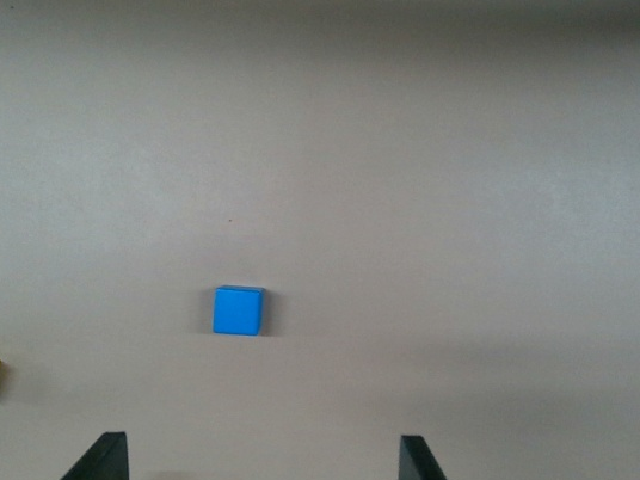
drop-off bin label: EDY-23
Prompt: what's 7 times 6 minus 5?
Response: 7 times 6 minus 5 is 37.

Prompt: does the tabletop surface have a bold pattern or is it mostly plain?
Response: it's mostly plain, with just soft shading and a tiny speck or so.

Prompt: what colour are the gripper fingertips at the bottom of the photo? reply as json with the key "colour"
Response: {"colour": "black"}

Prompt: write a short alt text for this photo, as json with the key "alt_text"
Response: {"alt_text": "a small blue cube on a plain greyish surface, with dark gripper fingertips at the bottom edge"}

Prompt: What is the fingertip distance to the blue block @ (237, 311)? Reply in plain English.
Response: Around 348 millimeters, I'd say.

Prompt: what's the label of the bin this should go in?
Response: the bin label is EDY-23.

